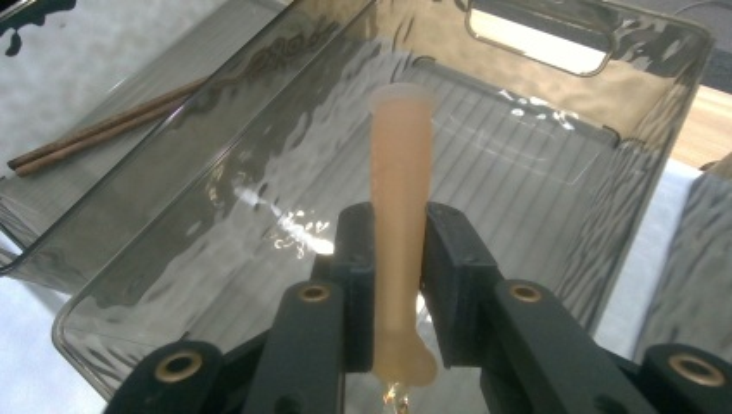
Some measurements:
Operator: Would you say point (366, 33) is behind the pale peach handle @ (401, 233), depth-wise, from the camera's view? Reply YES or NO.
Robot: YES.
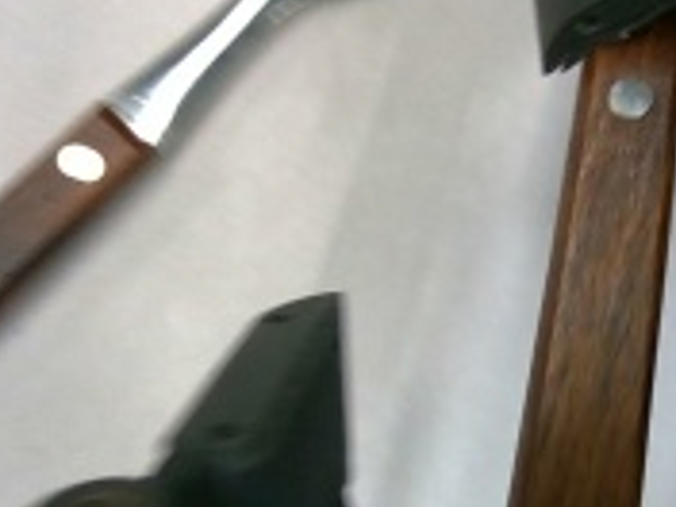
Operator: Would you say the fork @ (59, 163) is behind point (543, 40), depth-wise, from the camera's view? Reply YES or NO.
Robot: YES.
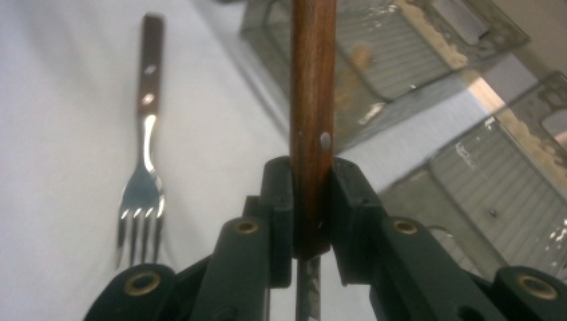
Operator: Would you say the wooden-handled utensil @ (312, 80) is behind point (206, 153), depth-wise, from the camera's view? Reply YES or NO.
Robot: NO.
